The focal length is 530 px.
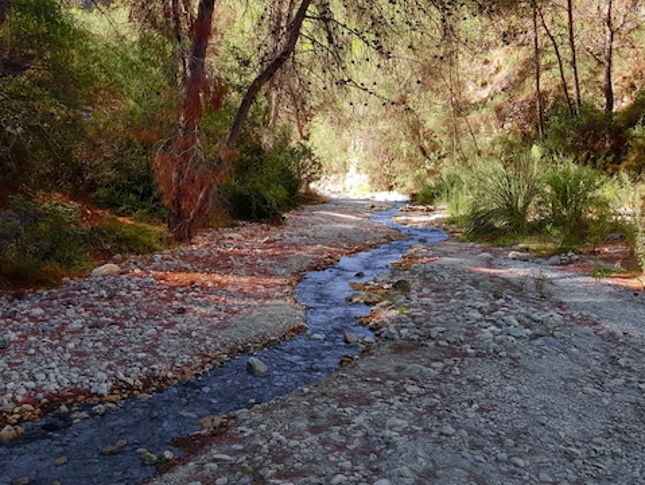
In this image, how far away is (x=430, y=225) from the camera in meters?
15.6

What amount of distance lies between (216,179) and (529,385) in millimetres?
6970

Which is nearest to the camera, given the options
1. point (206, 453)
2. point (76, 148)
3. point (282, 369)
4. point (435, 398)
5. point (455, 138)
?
point (206, 453)

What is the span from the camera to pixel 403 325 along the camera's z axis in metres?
6.12

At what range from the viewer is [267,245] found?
1081 centimetres

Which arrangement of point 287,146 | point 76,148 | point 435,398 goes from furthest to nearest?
point 287,146, point 76,148, point 435,398

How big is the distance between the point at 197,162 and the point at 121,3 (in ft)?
10.6

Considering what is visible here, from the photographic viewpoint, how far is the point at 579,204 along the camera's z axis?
10399mm

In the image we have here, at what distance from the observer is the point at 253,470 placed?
10.8ft

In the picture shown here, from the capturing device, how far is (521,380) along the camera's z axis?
4.60 m

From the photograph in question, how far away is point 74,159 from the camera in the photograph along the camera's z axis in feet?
32.4

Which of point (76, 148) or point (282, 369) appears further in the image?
point (76, 148)

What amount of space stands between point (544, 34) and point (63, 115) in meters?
16.4

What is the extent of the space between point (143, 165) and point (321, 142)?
19005mm

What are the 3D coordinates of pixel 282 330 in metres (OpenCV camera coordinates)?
(-0.46, 1.01, 6.09)

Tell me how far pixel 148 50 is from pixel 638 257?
376 inches

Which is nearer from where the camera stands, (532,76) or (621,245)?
(621,245)

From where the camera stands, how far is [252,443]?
364cm

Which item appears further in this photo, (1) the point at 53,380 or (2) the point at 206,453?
(1) the point at 53,380

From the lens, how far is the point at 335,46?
9.24m

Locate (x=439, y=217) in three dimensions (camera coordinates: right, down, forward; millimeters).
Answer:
(3737, -795, 17056)

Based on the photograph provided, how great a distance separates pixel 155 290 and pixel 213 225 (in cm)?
517

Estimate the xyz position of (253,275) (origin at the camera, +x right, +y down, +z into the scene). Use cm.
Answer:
(-109, 52, 840)
